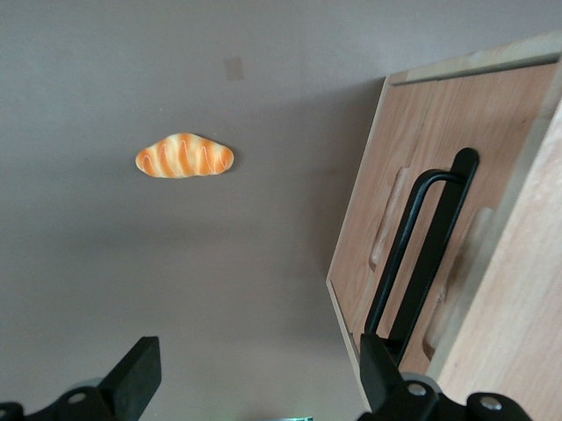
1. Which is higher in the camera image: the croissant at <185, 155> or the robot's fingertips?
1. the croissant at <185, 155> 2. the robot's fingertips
1
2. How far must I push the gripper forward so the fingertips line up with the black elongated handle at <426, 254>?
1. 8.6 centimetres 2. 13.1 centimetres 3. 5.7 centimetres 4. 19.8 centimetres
2
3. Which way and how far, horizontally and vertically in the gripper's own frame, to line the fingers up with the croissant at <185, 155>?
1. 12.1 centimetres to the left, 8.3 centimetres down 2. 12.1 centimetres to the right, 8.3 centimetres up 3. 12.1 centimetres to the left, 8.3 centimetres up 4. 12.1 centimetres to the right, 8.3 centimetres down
3
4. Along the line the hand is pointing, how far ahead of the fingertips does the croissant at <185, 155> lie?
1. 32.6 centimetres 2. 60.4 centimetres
1
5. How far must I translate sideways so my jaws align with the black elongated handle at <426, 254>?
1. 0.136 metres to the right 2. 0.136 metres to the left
1
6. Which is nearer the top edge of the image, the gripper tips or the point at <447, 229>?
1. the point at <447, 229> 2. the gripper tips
1
